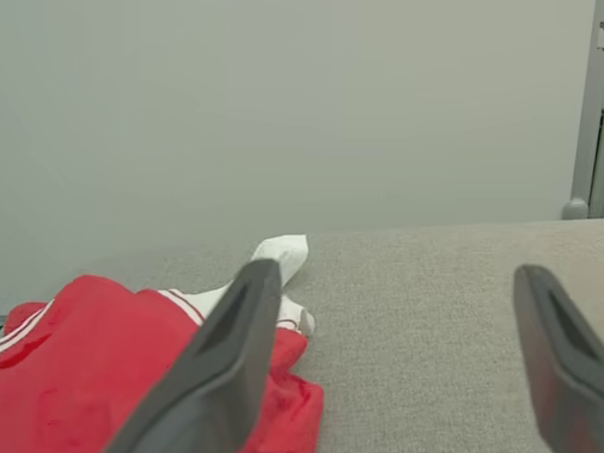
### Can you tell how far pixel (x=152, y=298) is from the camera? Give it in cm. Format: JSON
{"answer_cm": 41.1}

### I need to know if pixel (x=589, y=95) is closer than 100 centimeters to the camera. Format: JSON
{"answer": true}

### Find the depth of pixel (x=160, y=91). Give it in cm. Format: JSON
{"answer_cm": 84.4}

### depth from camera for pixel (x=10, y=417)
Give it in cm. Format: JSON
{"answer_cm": 30.9}

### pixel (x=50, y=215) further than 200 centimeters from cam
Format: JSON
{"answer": false}

